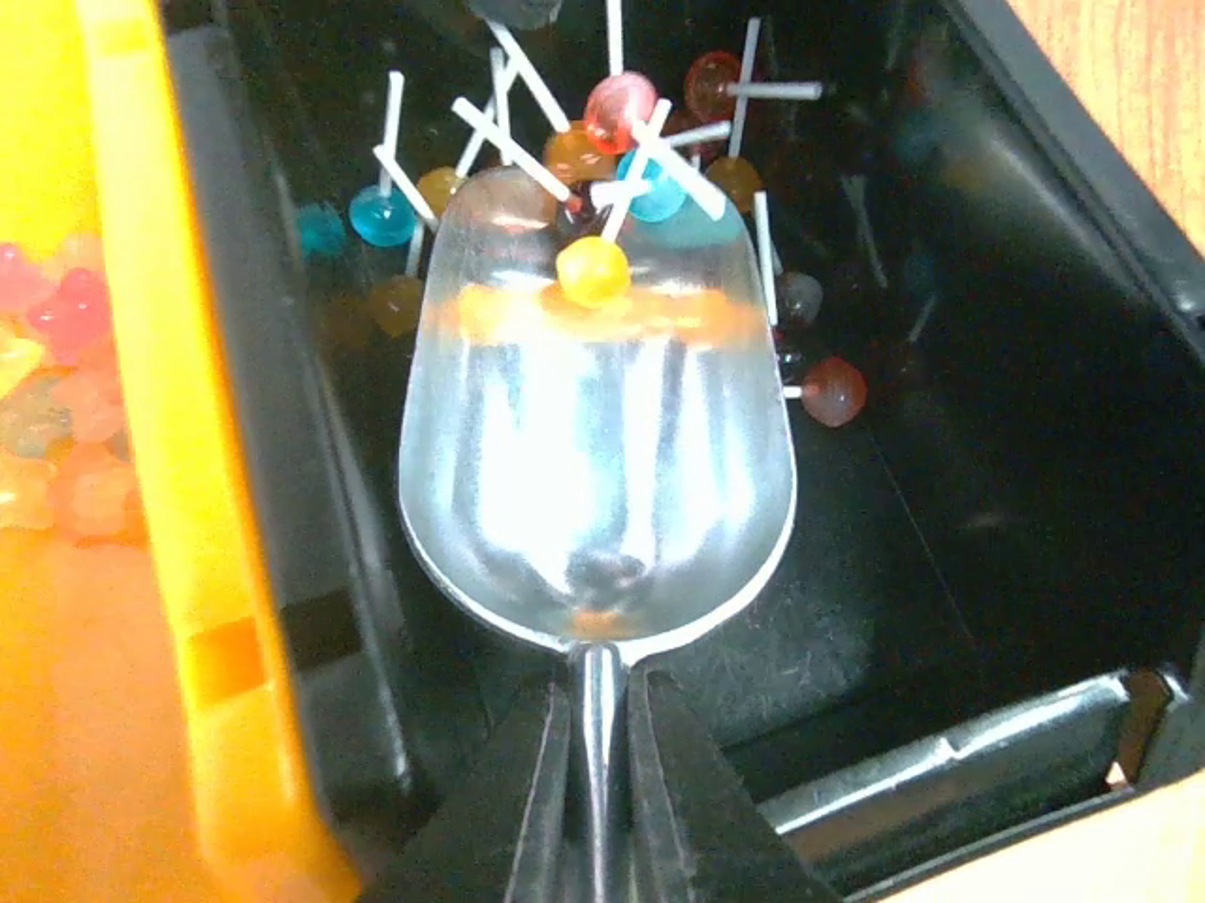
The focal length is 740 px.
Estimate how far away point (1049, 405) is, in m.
0.114
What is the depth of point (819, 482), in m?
0.167
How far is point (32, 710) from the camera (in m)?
0.147
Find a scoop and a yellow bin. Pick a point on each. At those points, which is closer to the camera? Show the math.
Scoop: at (595, 461), depth ≈ 11.9 cm
Yellow bin: at (157, 772), depth ≈ 14.7 cm
Compare the depths: 11.9 < 14.7
Closer to the camera: scoop
